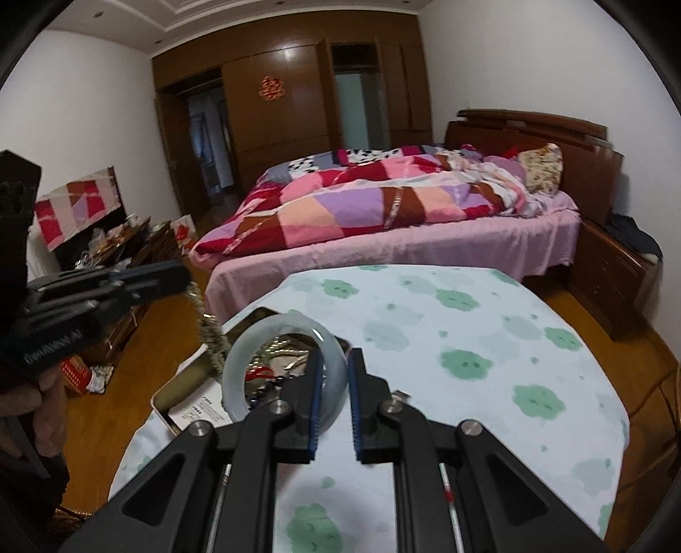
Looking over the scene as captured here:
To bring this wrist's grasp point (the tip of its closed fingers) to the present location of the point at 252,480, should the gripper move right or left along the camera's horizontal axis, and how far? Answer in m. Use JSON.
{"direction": "left", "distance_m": 0.020}

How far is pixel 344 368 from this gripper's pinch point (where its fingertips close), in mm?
10

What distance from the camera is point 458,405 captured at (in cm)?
23.6

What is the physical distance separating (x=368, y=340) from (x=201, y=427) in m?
0.288

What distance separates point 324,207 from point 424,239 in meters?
0.394

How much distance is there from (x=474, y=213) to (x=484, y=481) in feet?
3.873

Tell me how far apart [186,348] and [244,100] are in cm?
290.4

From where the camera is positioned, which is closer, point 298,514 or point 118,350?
point 298,514

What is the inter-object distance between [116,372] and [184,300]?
715 mm

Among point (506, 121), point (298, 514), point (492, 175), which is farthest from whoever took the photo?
point (506, 121)

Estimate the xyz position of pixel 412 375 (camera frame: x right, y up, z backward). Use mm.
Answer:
(92, -98, -282)

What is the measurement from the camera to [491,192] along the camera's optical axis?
104.1 centimetres

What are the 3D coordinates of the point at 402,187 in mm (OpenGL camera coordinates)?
(298, 440, -1026)

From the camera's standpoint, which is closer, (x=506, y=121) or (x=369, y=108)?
(x=506, y=121)

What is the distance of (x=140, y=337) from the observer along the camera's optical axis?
133.1 cm

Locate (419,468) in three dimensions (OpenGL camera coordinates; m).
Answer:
(0.022, -0.045, -0.052)

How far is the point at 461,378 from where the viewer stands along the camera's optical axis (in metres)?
0.262

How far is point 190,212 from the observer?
3.116 meters

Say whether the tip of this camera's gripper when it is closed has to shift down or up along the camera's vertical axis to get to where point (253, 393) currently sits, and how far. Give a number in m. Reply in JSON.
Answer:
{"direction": "down", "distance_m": 0.079}

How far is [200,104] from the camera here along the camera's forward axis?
313.0 centimetres

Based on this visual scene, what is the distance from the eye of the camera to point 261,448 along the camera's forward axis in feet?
0.195

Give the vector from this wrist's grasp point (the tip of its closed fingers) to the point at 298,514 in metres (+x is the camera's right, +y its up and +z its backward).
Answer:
(-0.031, -0.161, -0.037)

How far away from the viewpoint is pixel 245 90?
234.8 cm

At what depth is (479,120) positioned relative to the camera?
5.907 feet

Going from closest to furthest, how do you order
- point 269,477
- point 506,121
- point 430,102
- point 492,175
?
point 269,477 → point 492,175 → point 506,121 → point 430,102

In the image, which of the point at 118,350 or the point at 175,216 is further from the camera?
the point at 175,216

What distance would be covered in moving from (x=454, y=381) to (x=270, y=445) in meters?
0.261
